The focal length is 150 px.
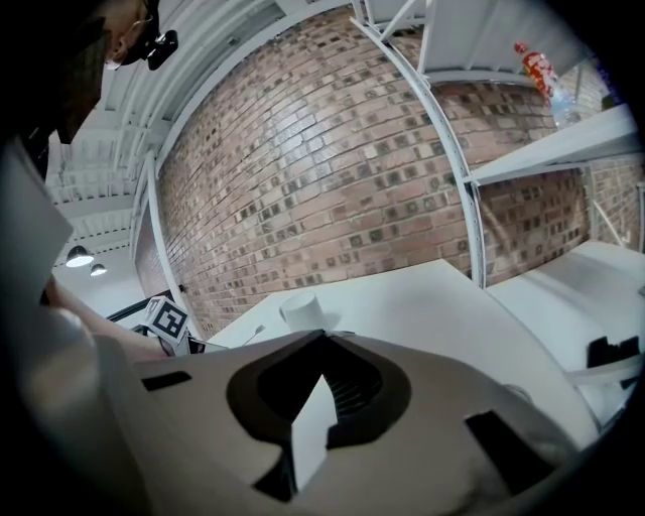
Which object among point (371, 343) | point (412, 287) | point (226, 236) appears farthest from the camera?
point (226, 236)

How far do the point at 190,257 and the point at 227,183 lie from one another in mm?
813

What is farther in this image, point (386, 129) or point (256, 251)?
point (256, 251)

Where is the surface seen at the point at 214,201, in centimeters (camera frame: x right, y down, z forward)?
(-69.5, -34.0, 81.9)

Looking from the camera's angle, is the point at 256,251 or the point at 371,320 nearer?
the point at 371,320

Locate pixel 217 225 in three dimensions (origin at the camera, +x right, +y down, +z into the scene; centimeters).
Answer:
(-67.9, -18.7, 85.0)

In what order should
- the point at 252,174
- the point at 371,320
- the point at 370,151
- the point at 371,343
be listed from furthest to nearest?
1. the point at 252,174
2. the point at 370,151
3. the point at 371,320
4. the point at 371,343

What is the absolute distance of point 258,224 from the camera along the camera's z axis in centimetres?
72.8

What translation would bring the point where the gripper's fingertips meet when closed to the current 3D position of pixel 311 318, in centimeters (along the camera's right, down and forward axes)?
(-1.8, 8.3, 20.0)

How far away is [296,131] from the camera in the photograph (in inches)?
21.78

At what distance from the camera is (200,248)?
38.89 inches

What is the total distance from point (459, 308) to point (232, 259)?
1.048 meters

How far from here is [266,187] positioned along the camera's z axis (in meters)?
0.666

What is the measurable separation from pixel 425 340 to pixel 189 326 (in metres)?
2.237

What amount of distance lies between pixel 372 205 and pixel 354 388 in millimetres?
552

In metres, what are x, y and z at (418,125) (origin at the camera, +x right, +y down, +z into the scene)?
(0.343, -0.467, 0.397)

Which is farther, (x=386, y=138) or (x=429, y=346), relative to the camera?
(x=386, y=138)

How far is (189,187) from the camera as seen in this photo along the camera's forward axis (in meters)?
0.906

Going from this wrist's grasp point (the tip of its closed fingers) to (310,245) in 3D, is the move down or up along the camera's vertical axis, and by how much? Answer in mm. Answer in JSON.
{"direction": "up", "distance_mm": 93}

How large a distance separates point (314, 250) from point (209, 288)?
1.038 meters

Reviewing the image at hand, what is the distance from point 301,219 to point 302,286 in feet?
1.037

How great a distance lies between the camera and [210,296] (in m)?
1.091

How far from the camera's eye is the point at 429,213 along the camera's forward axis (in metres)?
0.466

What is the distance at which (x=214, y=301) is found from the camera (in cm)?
108.1

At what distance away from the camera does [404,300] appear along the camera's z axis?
35.1cm

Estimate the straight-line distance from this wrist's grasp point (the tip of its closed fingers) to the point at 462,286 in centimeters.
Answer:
39.2

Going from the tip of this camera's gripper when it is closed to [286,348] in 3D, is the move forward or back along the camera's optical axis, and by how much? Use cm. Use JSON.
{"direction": "back", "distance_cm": 3.3}
